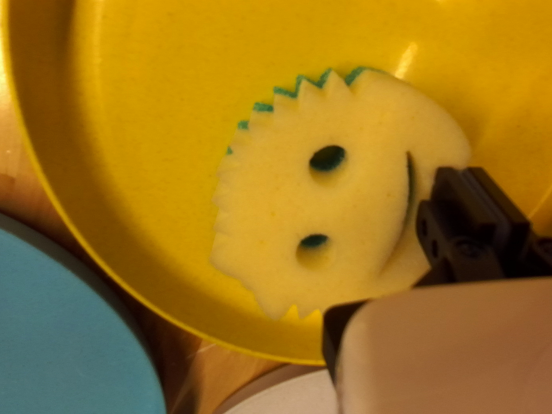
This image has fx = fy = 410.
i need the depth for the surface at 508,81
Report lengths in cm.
17.0 cm

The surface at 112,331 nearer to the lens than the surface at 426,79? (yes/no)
no

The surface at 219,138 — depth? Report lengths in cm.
17.8 cm

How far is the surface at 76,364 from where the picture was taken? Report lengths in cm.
22.7 cm

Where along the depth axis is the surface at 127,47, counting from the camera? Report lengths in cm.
16.2 cm

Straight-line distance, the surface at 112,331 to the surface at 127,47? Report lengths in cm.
14.3 cm

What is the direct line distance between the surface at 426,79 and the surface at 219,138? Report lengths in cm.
9.2 cm

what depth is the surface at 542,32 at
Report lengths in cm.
16.2 cm

